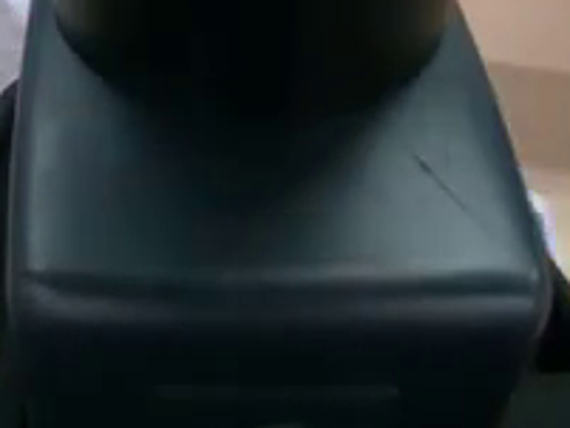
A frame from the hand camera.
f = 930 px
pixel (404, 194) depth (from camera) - 0.07 m
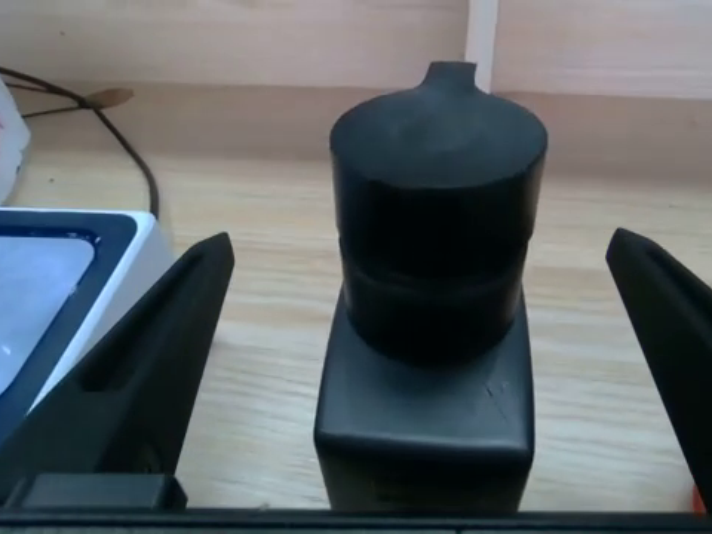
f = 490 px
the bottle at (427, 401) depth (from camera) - 0.08 m
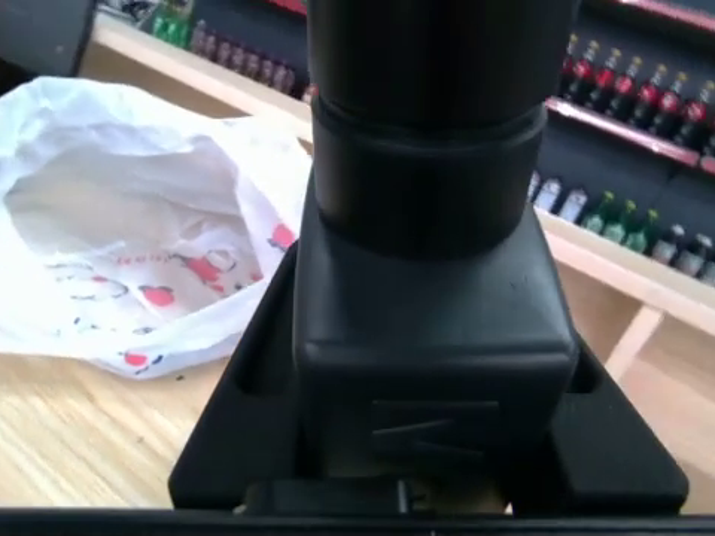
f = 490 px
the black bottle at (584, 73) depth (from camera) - 1.97 m
